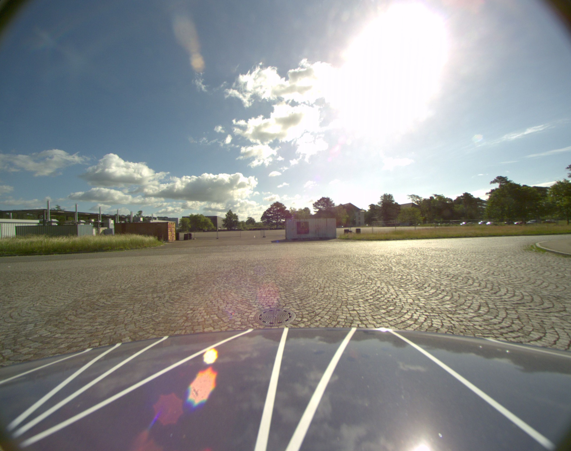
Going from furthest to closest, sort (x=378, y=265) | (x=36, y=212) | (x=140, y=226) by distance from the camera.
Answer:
(x=36, y=212)
(x=140, y=226)
(x=378, y=265)

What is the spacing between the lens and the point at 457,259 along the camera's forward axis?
923 centimetres

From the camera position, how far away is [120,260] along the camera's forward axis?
11.5 meters

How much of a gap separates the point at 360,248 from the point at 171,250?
14837 millimetres

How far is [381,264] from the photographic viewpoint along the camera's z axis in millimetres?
8328

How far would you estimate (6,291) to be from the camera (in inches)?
234

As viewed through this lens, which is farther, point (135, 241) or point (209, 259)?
point (135, 241)

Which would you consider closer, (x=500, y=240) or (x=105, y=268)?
(x=105, y=268)

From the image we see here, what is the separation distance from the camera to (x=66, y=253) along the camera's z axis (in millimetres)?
16713

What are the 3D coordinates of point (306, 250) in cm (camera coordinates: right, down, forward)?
(133, 159, 1378)

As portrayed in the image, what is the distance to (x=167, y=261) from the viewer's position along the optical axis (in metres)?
10.8

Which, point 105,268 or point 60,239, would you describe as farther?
point 60,239

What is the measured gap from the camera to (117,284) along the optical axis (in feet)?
20.9

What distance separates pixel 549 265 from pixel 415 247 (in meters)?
6.62

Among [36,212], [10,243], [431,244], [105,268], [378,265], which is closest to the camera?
[378,265]

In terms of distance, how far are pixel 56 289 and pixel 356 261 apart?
1044 centimetres

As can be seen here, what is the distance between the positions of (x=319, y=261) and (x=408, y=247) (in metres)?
8.78

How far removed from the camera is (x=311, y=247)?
54.3 feet

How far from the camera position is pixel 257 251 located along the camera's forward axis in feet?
45.8

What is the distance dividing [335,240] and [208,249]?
13331mm

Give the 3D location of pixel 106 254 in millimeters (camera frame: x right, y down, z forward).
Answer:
(-13819, 2037, 15362)

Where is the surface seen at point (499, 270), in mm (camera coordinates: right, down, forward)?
(7320, 1489, 6904)

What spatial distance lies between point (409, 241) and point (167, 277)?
21372 mm
